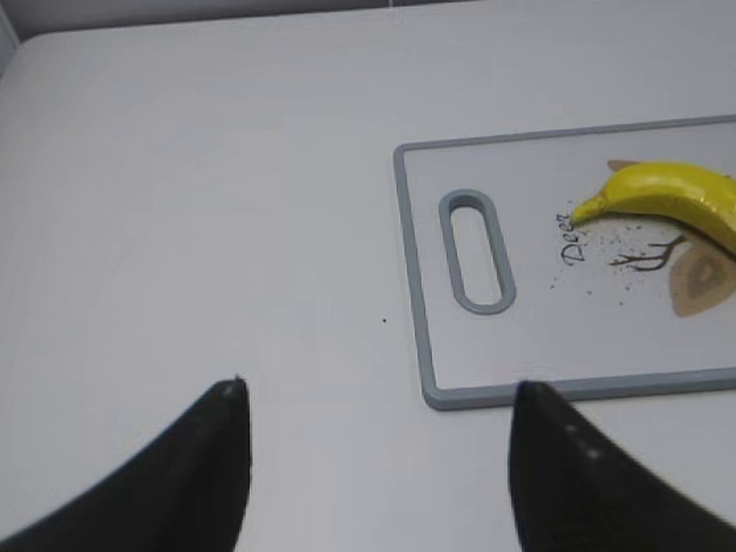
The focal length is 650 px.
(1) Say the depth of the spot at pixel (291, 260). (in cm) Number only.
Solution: 45.1
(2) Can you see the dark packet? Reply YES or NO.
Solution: NO
